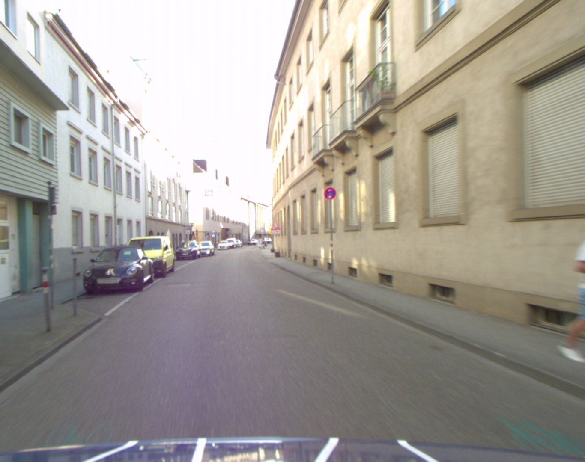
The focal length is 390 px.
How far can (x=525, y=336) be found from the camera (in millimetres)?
7019

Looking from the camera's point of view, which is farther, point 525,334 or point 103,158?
point 103,158

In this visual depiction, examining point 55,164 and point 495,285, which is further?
point 55,164

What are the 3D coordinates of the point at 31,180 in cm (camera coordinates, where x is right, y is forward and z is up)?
(-793, 1038, 155)

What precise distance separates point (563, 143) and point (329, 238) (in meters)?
11.8

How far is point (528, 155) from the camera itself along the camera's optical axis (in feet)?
23.7

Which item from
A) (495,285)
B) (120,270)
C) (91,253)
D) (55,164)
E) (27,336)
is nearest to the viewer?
(27,336)

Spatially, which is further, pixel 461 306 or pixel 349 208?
pixel 349 208

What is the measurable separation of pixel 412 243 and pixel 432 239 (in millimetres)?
609

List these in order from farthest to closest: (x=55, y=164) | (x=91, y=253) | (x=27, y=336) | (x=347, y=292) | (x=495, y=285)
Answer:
1. (x=91, y=253)
2. (x=347, y=292)
3. (x=55, y=164)
4. (x=495, y=285)
5. (x=27, y=336)

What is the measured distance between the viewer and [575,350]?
16.4ft

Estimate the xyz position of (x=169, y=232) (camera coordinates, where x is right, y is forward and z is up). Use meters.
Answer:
(-12.02, 35.72, -0.17)

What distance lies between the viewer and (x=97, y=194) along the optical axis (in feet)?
57.4

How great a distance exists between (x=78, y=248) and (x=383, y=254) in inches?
480

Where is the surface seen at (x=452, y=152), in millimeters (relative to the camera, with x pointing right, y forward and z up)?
(3148, 9296, 1633)

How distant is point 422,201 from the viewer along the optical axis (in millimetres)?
9986

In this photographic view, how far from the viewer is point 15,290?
10108 millimetres

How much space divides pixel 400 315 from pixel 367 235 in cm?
321

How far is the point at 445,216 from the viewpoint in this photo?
9476mm

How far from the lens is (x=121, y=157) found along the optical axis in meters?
21.9

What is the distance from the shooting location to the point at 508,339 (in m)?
7.39

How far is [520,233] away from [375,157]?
6.01 meters

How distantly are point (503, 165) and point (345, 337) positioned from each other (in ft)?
13.8
